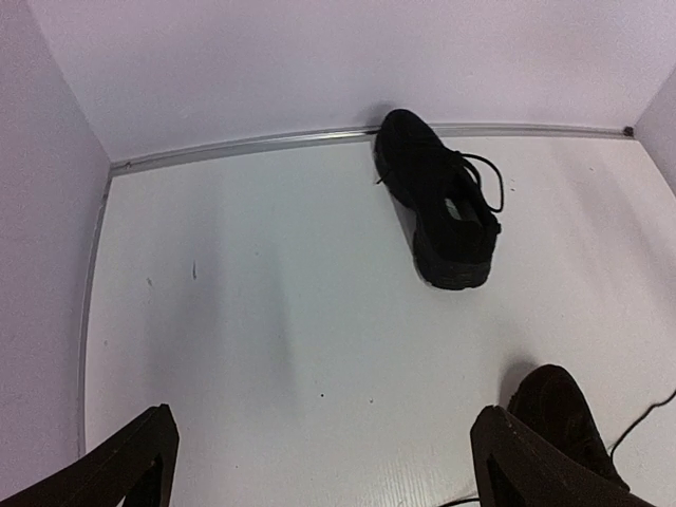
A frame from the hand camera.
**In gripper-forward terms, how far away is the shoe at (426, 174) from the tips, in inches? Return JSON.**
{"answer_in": 14}

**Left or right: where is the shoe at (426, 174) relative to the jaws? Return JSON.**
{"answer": "right"}

